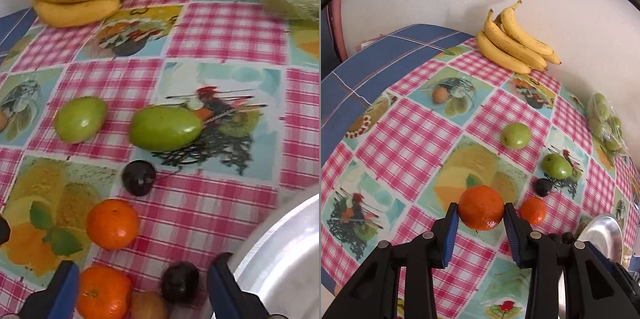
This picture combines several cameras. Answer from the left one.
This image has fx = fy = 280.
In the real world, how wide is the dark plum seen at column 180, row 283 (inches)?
My estimate is 1.0 in.
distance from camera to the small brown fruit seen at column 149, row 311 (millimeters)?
About 162 mm from the camera.
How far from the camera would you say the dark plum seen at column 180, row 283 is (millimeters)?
Around 162 mm.
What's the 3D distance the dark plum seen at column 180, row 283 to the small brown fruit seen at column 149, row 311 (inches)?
roughly 1.0 in
